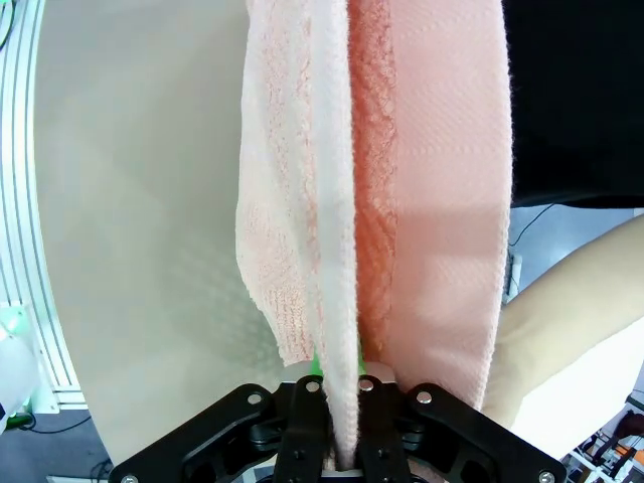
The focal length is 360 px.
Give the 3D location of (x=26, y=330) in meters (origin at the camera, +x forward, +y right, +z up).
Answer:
(0.514, -0.564, -0.157)

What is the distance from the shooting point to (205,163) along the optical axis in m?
0.45

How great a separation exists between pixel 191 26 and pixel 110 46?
11.4 centimetres

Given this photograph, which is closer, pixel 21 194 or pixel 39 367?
pixel 21 194

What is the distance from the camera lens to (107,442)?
0.48 m

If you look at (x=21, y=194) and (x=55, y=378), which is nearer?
(x=21, y=194)

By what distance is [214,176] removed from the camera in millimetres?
454

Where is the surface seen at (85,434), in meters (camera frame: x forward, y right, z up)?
(1.355, -1.179, -0.921)

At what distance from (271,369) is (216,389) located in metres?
0.09

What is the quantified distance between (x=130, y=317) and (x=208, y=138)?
26.9cm

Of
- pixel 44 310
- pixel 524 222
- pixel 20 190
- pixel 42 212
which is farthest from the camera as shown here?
pixel 524 222

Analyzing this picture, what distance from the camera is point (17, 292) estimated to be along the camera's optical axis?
505 millimetres

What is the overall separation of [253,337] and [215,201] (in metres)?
0.20

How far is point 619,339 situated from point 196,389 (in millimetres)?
1247

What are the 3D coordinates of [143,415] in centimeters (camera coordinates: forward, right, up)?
(48.9, -28.7, -26.6)

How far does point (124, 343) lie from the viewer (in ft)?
1.51

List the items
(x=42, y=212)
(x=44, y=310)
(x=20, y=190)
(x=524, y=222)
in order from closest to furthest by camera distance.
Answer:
(x=42, y=212)
(x=20, y=190)
(x=44, y=310)
(x=524, y=222)

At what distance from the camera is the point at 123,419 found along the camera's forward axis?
479 mm

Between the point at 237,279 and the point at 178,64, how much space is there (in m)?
0.30

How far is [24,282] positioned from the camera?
0.51 meters

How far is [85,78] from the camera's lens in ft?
1.21

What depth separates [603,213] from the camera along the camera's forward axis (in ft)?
6.97
